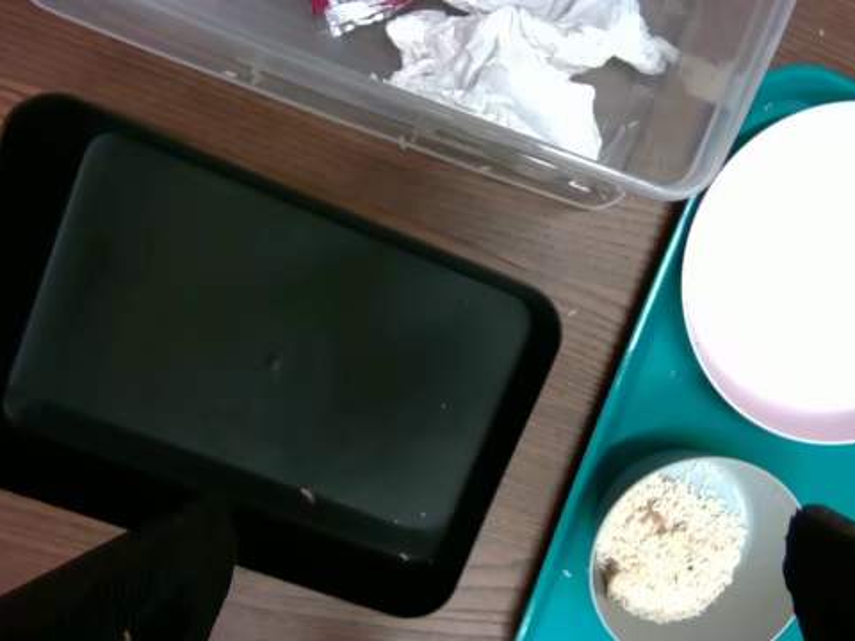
If you covered the half of the photo that doesn't show the part of the black tray located at 216,344, which half would stay visible, left or right?
left

If the round pale pink-white plate located at 845,267 were pushed directly away from the centre of the photo, which way would it move in the image, left or right?
right

